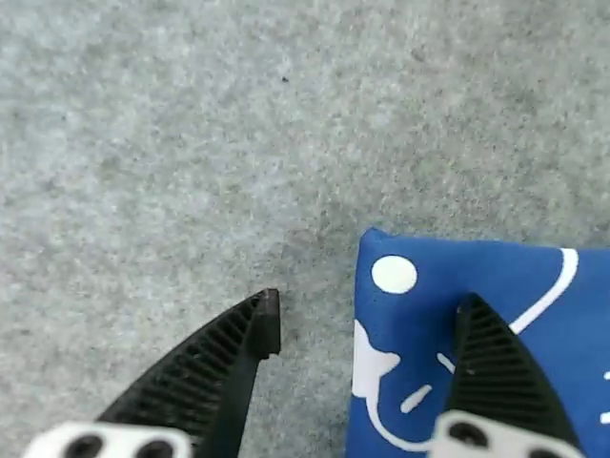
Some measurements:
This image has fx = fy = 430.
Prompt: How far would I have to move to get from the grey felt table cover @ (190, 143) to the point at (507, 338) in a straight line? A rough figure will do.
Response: 9 centimeters.

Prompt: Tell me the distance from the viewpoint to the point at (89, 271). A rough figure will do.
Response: 12 centimeters.

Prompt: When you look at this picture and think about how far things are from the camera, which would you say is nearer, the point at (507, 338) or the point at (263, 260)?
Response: The point at (507, 338).

